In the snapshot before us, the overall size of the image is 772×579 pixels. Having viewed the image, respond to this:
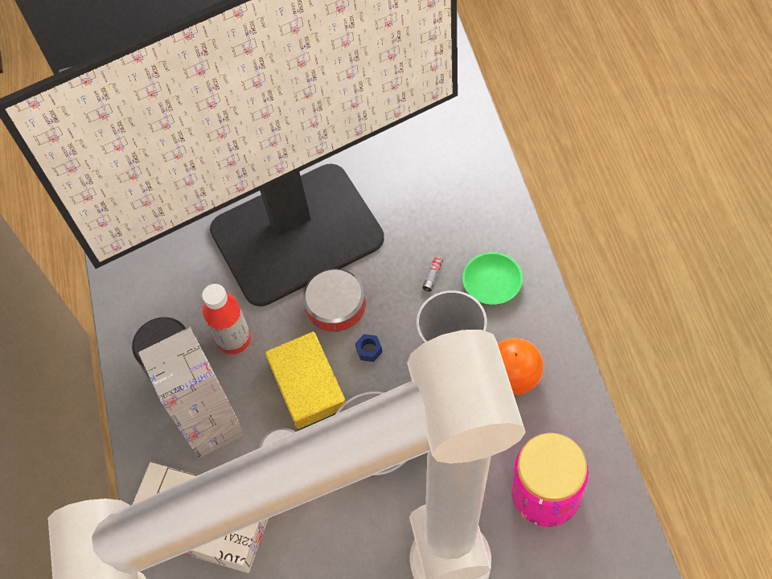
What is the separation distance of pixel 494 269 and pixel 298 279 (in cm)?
27.8

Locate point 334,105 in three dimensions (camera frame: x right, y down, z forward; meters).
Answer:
(-0.066, -0.233, 1.333)

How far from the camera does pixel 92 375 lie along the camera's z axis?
7.956 feet

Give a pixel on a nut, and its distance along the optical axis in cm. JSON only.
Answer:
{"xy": [365, 341], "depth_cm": 143.3}

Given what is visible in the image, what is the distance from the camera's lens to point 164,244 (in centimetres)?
154.2

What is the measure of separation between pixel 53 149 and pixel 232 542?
51.3 centimetres

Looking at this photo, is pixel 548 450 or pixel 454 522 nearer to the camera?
pixel 454 522

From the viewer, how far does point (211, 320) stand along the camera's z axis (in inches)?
53.79

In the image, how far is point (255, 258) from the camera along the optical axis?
4.949 ft

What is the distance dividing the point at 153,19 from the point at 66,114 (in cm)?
60.8

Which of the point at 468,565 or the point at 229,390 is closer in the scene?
the point at 468,565

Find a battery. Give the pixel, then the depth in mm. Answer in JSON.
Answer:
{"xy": [432, 274], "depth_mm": 1472}

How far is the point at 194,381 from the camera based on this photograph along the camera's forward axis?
1.215 metres

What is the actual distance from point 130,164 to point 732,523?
152.9 cm

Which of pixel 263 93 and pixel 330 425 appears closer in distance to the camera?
pixel 330 425

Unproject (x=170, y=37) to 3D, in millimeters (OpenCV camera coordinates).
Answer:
(-227, -266, 1107)

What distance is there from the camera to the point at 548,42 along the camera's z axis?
9.263 feet

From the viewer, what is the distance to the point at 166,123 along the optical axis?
47.50 inches

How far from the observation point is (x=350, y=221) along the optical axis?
1.527 m
